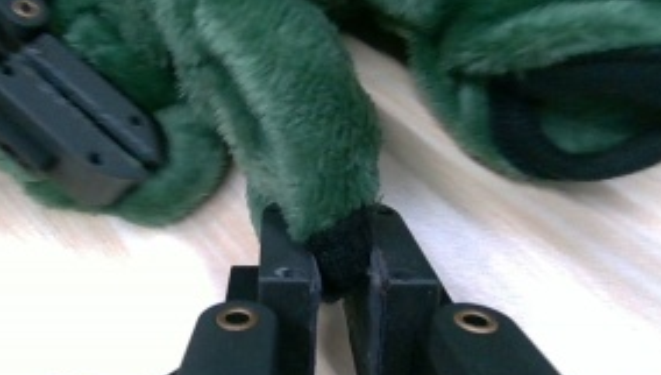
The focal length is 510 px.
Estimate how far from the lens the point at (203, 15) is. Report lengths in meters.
0.086 m or so.

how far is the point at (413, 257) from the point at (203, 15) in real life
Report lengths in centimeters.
About 5.4 cm.

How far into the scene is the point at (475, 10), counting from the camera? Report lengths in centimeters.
I'd estimate 12.2 cm.

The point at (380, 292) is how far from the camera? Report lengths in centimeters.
The point at (380, 292) sits about 7.4 cm away.

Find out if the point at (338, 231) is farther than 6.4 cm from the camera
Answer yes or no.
yes

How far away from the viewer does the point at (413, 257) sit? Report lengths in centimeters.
The depth is 7.8 cm.

